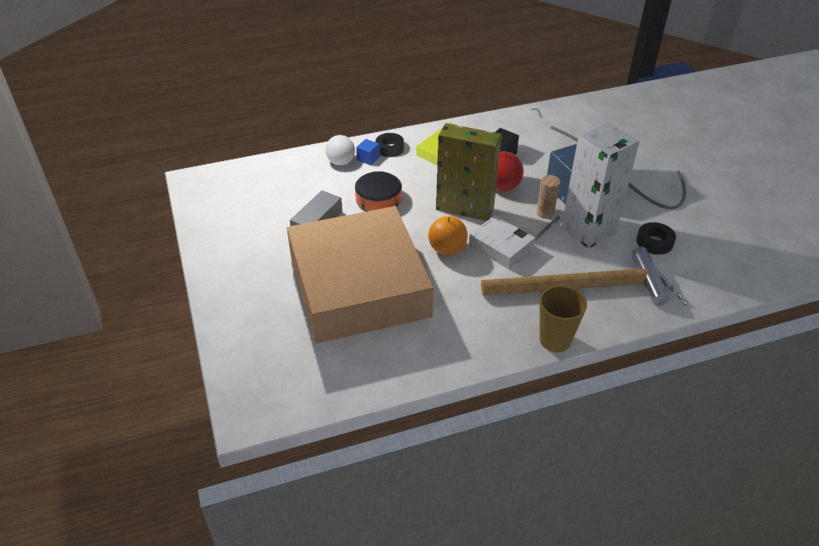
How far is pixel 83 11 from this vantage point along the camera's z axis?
3665mm

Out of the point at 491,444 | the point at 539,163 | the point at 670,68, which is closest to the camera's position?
the point at 491,444

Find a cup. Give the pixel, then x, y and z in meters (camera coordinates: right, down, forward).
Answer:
(564, 306), at (0.232, 0.050, 1.149)

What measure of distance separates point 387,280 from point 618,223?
1.422ft

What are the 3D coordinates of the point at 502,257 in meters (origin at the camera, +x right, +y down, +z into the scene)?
(0.154, -0.026, 1.269)

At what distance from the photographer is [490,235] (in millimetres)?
1295

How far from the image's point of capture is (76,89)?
3.22m

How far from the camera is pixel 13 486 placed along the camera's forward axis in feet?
6.23

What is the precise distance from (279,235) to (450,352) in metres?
0.39

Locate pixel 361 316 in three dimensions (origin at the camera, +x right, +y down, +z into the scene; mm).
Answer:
(-72, 64, 1147)

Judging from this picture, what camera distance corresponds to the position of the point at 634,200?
1405 millimetres

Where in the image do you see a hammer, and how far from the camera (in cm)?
(588, 280), 122.7 cm

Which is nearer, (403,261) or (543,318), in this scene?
(543,318)

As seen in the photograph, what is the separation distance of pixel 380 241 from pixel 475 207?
21.3cm

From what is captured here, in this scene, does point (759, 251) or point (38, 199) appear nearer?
point (759, 251)

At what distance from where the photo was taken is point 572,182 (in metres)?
1.27

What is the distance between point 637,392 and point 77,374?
68.77 inches

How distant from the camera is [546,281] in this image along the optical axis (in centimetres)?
122.3

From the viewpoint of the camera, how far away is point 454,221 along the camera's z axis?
1.27 meters
